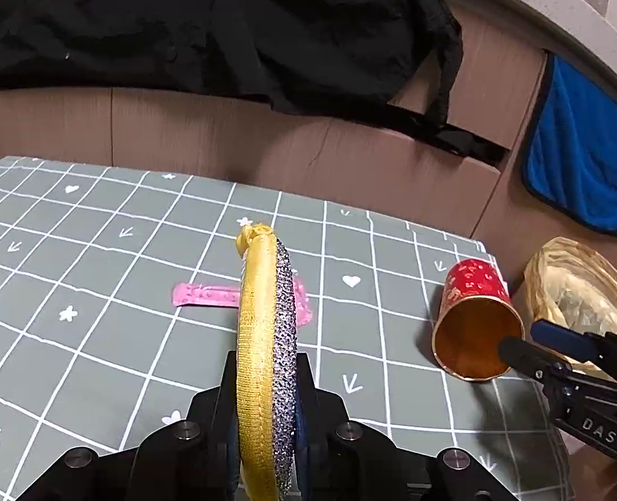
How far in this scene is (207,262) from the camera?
262 millimetres

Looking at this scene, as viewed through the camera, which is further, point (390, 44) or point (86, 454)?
point (390, 44)

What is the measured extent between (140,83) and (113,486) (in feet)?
1.161

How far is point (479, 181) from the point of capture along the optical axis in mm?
366

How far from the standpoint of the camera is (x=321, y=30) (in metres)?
0.274

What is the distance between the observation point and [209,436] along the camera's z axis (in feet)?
0.235

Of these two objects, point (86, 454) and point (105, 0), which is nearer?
point (86, 454)

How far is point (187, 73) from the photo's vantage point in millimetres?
285

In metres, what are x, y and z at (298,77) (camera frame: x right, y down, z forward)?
(-0.006, -0.158, 0.294)

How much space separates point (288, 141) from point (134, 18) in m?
0.200

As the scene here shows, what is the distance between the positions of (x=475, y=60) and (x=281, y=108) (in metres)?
0.206

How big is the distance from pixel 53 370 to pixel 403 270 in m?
0.285

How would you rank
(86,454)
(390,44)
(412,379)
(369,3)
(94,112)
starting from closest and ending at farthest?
(86,454)
(412,379)
(369,3)
(390,44)
(94,112)

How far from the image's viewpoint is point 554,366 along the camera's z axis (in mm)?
156

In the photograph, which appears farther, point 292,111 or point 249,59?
point 292,111

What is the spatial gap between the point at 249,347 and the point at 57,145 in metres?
0.407

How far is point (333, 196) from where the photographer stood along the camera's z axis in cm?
38.0

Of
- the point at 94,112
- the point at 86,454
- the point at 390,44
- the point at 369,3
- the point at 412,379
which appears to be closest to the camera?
the point at 86,454

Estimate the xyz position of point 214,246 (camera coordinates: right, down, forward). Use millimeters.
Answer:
(-76, -4, 278)

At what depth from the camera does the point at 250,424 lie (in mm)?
76

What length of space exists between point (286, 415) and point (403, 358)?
0.168 m

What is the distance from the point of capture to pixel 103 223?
26.8 centimetres

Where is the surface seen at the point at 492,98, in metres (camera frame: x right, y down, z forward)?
(0.198, -0.160, 0.310)
